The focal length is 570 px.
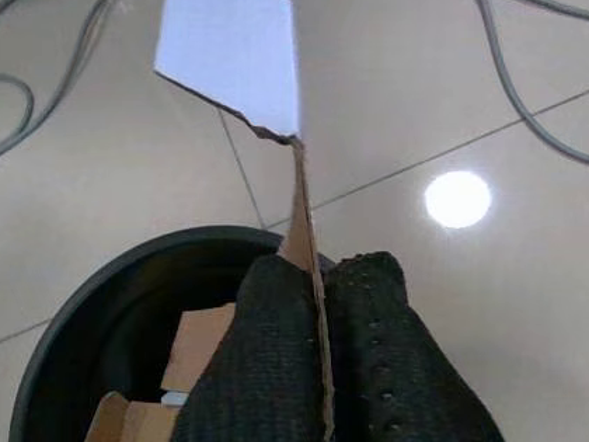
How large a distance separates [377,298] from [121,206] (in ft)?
1.989

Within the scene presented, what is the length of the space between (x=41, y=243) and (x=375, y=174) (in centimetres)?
39.0

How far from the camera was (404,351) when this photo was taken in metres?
0.066

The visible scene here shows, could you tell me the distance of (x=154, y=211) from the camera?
634 mm

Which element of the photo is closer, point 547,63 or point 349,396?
point 349,396

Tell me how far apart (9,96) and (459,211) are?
0.589m

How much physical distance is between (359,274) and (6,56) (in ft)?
2.697

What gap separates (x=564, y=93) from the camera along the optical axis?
0.589m

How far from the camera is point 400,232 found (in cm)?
57.3

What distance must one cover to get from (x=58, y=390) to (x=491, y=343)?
372mm

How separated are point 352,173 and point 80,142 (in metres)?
0.339

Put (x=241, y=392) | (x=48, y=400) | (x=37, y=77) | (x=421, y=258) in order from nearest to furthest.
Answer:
(x=241, y=392), (x=48, y=400), (x=421, y=258), (x=37, y=77)

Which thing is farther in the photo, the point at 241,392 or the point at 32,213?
the point at 32,213

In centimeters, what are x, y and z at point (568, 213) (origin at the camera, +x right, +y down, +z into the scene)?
(26.2, -0.6, 54.6)

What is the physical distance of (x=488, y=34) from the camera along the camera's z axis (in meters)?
0.631

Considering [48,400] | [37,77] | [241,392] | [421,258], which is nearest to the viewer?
[241,392]

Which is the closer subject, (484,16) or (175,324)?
(175,324)

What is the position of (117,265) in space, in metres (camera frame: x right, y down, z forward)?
(-0.110, 0.028, 0.347)

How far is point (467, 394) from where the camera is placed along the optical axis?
0.063 m

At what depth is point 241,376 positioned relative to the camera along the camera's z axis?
61 mm

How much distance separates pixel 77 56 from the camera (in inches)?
29.07

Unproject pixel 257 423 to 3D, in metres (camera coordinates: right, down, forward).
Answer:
(-0.004, 0.020, 0.056)

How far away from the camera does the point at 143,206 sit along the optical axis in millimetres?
639
